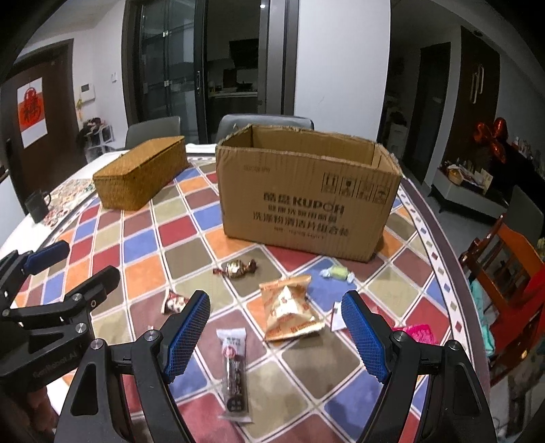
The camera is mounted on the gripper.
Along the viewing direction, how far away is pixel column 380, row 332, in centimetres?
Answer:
7.7 centimetres
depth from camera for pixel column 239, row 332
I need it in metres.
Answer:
0.213 metres
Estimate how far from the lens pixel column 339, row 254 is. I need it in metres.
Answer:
0.296 metres
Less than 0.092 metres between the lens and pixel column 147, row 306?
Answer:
Nope
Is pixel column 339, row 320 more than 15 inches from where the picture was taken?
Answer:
Nope
